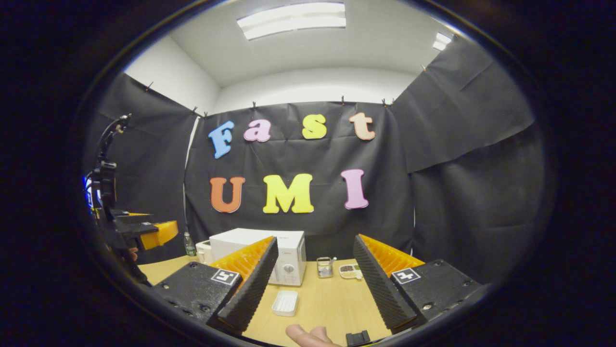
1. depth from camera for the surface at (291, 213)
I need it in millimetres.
1024 millimetres.
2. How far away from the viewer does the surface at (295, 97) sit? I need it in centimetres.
141.7 centimetres.
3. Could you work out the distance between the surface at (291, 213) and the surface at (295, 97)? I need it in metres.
1.279 metres.
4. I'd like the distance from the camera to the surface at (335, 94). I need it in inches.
56.0 inches.
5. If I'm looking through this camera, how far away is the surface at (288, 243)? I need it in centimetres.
59.7 centimetres.
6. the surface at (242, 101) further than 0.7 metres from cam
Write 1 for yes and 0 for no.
1
